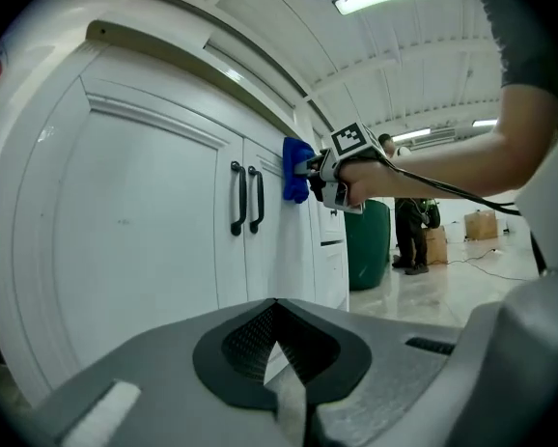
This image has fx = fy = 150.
The surface at (209, 282) — depth (centimetres)?

approximately 17.7 centimetres

Find the difference in distance from the camera, the surface at (222, 201) versus the surface at (174, 200). In centimetres, please.

approximately 5.2 centimetres

Where along the depth axis is the surface at (180, 284), counting from the camera (centimetres)?

approximately 14.7 centimetres

Need depth of the surface at (239, 165) from the camera. In centimetres, please.

approximately 23.9 centimetres

